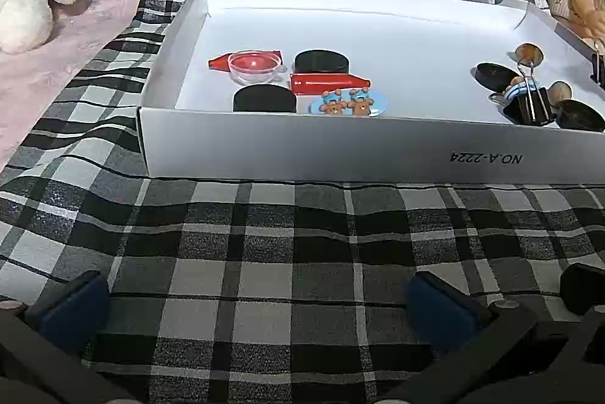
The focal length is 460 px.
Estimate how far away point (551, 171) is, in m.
0.192
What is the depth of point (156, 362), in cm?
13.2
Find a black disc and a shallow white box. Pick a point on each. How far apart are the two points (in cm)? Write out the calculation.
Black disc: at (255, 97), depth: about 24.7 cm
Shallow white box: at (418, 42), depth: about 32.8 cm
Offset in the image plane: about 13.7 cm
Depth offset = 32.8 - 24.7 = 8.1 cm
Distance = sqrt(offset in the image plane^2 + depth offset^2) = sqrt(13.7^2 + 8.1^2) = 15.9 cm
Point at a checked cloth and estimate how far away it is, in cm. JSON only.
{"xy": [248, 291], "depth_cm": 15.5}
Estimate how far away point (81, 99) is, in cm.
25.3
